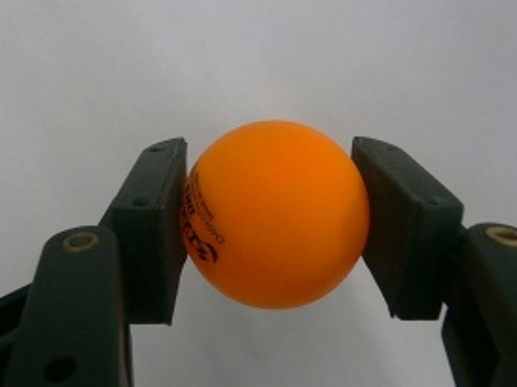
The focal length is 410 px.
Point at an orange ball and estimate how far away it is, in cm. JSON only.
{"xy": [275, 203], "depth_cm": 8.4}
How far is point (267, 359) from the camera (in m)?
0.17
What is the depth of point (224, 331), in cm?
16.9
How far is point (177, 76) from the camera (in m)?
0.17
